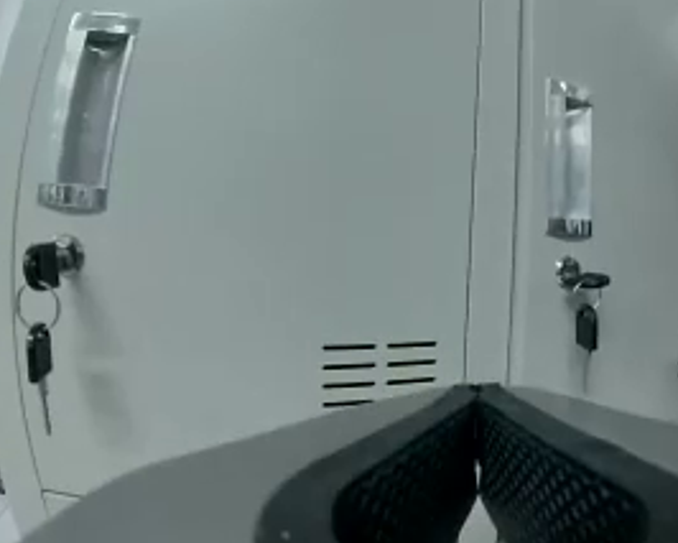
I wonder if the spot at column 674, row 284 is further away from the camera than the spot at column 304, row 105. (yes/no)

yes

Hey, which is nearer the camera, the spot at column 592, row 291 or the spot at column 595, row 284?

the spot at column 595, row 284

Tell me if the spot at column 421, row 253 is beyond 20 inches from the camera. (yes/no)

no

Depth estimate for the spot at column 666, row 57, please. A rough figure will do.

9 inches

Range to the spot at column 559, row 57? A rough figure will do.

8 inches

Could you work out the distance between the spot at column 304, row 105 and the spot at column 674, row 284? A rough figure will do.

12 inches

